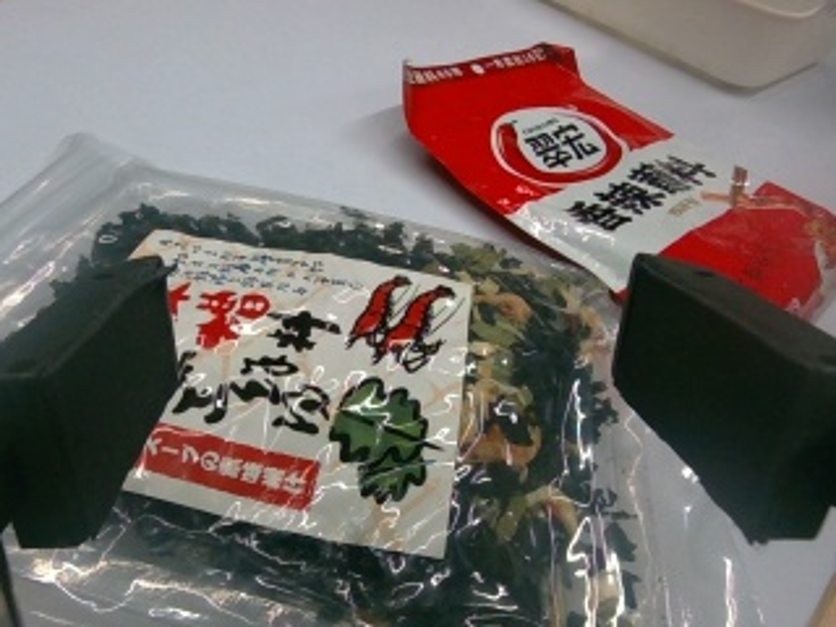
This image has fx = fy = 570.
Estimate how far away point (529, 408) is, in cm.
16.9
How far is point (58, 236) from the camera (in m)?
0.21
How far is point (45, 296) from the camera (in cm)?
19.0
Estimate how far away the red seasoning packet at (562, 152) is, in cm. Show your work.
Real size ~ 21.3 cm
Edges: (416, 65), (817, 305)
Size in the image = sqrt((817 - 416)**2 + (305 - 65)**2) = 467 px
Depth = focal length * real size / size in the image = 570 * 21.3 / 467 = 26.0 cm
